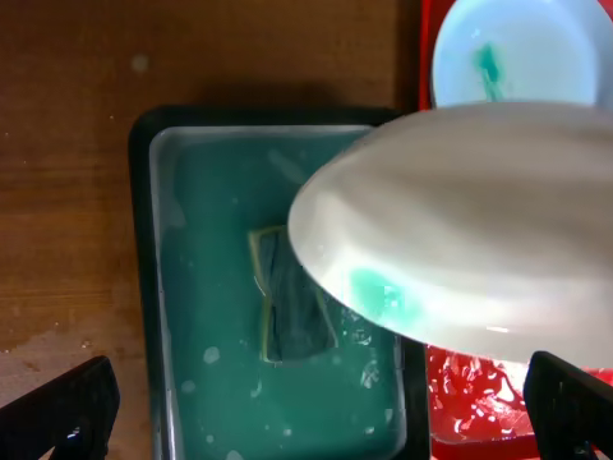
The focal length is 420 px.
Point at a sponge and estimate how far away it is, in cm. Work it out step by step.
Position in the image: (291, 300)
Endpoints: (286, 234), (301, 359)
Apparent span = √((301 - 286)² + (359 - 234)²) = 126 px
True span ≈ 9.3 cm
Depth = focal length × true span / apparent span = 420 × 9.3 / 126 = 31.0 cm
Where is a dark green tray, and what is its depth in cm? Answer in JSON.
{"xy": [151, 257], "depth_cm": 28.0}
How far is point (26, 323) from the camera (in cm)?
27.4
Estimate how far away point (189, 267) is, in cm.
29.0
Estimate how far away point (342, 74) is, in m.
0.326
